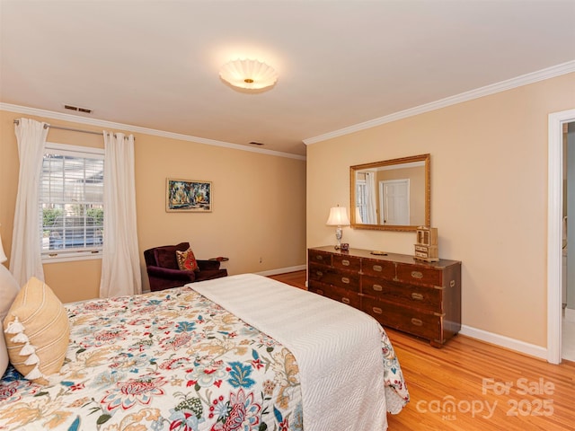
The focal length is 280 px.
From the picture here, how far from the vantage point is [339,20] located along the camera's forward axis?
5.97 feet

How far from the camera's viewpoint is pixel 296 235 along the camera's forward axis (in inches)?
245

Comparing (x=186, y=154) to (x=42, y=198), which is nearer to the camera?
(x=42, y=198)

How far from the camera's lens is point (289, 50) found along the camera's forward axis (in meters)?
2.16

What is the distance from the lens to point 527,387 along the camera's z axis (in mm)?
2084

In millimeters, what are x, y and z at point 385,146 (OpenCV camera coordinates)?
(1322, -924, 3703)

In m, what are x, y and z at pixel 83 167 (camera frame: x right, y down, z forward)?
(-2.78, -0.65, 3.75)

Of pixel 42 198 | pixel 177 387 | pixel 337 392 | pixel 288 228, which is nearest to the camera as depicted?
pixel 177 387

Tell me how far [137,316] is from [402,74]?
9.58ft

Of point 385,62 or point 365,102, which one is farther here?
point 365,102

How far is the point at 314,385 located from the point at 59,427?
3.17 ft

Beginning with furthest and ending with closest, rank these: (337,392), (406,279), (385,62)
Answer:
1. (406,279)
2. (385,62)
3. (337,392)

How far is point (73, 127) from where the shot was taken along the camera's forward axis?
3.65 m

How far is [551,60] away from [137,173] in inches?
192

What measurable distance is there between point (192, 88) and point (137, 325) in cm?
228

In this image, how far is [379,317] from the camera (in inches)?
125

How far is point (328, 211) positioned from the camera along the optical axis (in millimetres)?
4602

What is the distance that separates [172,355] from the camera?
132 centimetres

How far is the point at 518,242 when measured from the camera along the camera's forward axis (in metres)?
2.63

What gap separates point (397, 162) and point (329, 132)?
130cm

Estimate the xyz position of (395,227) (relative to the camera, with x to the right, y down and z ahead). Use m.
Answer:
(1.40, 0.16, 3.57)

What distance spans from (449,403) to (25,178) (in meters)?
4.79
